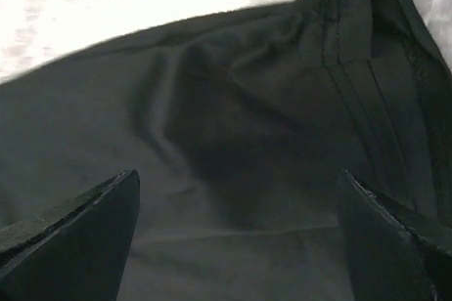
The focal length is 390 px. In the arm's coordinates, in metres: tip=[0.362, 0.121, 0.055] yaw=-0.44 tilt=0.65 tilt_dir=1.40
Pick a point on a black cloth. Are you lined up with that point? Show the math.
Black cloth: pixel (238, 110)
Going straight down, the gripper lands at: (257, 149)
Offset right in the image: about -0.009 m
Offset up in the image: about 0.019 m
Image right, in the arm's axes = (cos(yaw), sin(yaw)) = (cos(-0.44), sin(-0.44)) = (0.905, -0.426)
Image up, in the arm's axes = (-sin(yaw), cos(yaw)) = (0.426, 0.905)
Move = offset right * image right + offset up * image up = -0.009 * (0.905, -0.426) + 0.019 * (0.426, 0.905) = (0.000, 0.021) m
New position = tip + move = (0.362, 0.121) + (0.000, 0.021) = (0.362, 0.142) m
Distance to move = sqrt(0.000^2 + 0.021^2) = 0.021 m
Lined up (within 0.02 m)? 0.021 >= 0.02, so no
